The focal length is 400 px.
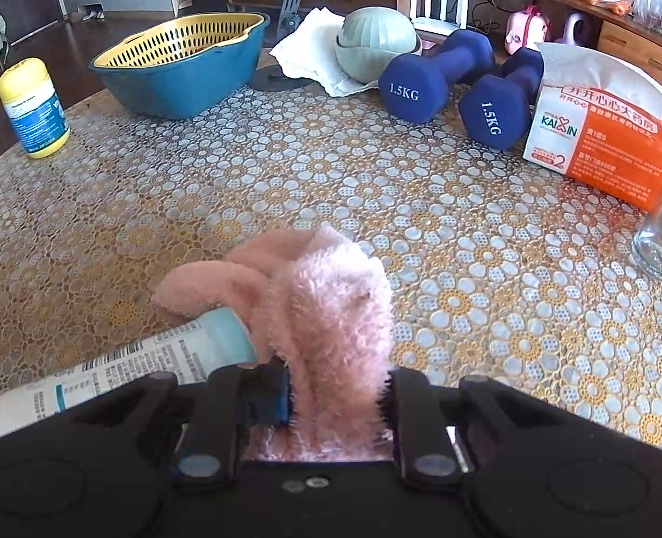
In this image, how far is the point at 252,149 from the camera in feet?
1.056

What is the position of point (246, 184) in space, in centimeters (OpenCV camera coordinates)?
(-6.3, -6.3, 29.1)

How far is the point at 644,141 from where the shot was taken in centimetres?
22.3

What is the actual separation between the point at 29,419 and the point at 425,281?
0.710 ft

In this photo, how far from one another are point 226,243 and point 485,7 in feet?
5.799

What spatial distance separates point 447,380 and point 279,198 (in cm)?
16.8

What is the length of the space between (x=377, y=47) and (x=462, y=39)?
11.0 centimetres

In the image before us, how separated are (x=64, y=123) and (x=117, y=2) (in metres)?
3.651

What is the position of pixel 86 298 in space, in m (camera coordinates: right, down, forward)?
(-0.159, 0.021, 0.226)

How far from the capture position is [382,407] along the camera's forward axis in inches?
3.56

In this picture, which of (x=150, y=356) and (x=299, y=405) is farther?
(x=150, y=356)

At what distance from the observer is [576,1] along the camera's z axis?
94.0 centimetres

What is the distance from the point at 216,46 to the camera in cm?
30.2

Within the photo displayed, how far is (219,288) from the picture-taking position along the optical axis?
164mm

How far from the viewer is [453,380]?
18.8 centimetres

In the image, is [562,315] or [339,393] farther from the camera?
[562,315]

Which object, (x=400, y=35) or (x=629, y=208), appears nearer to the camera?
(x=629, y=208)

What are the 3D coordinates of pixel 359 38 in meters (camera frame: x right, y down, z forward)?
(0.029, -0.225, 0.344)

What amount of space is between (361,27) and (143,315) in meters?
0.326

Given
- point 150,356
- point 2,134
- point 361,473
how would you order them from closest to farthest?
point 361,473 < point 150,356 < point 2,134

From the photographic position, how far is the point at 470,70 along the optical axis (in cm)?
37.1

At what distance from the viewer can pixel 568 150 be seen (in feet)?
0.872

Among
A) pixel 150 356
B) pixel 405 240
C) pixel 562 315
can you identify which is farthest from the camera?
pixel 405 240
